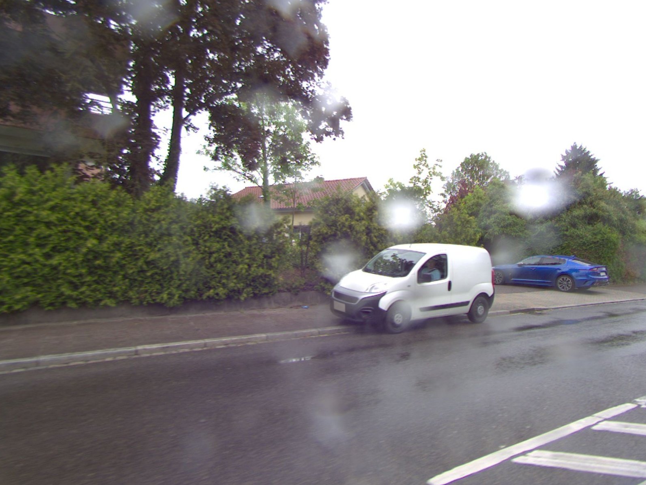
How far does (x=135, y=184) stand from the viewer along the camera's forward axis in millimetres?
11380

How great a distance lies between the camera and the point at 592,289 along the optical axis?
51.1 feet

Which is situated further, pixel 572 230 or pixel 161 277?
pixel 572 230

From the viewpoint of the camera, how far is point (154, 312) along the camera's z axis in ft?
28.8

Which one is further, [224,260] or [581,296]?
[581,296]

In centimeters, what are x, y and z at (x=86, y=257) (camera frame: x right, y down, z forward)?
(-465, 29, 804)

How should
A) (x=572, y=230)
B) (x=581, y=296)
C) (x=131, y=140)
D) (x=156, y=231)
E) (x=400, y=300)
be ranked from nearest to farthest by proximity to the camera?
(x=400, y=300)
(x=156, y=231)
(x=131, y=140)
(x=581, y=296)
(x=572, y=230)

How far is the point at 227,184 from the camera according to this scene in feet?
31.4

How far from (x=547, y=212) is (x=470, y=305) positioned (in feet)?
40.4

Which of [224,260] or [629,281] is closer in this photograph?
[224,260]

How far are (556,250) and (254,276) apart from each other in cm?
1526

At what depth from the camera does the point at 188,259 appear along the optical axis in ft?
28.7

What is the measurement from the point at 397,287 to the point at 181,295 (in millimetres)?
4737

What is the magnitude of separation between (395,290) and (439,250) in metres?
1.58

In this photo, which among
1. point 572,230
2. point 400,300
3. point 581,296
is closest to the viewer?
point 400,300

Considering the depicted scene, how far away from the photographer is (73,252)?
7860mm

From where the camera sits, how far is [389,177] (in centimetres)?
1544

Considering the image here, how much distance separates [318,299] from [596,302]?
28.6 feet

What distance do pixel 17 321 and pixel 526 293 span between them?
46.5ft

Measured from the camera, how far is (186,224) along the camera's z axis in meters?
8.82

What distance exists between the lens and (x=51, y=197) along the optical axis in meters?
7.67

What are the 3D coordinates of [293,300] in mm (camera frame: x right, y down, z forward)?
(-766, 1466, 10448)

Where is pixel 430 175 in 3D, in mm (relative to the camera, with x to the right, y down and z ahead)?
(4363, -2617, 16082)
